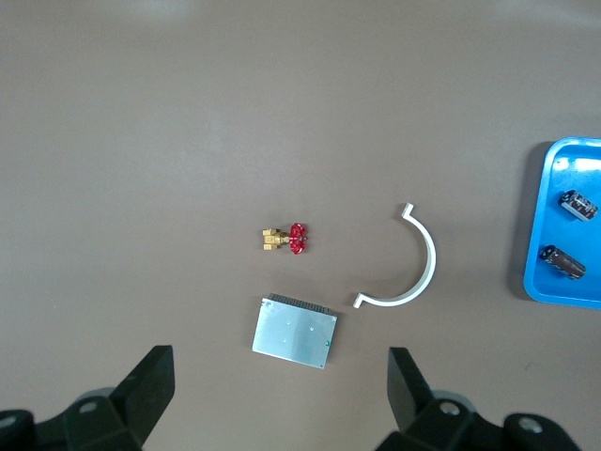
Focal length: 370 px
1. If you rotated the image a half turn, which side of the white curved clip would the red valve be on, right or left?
right
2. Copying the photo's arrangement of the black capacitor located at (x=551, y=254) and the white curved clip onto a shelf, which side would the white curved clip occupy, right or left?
left
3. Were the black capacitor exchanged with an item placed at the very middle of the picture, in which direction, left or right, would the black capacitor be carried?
left
